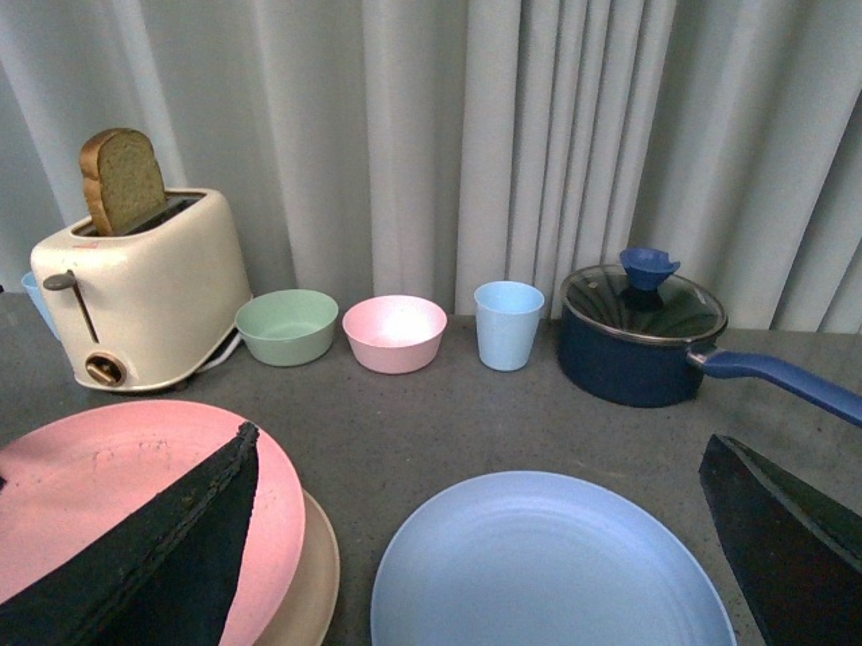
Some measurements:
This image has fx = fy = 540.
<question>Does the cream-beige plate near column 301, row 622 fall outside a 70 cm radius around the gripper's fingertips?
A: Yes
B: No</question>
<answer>B</answer>
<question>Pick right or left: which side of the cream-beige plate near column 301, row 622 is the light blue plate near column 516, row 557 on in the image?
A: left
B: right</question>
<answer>B</answer>
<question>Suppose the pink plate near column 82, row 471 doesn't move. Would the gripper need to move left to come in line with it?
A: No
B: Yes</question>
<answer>B</answer>
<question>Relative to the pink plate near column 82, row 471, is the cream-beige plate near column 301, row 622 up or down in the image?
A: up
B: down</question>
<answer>B</answer>
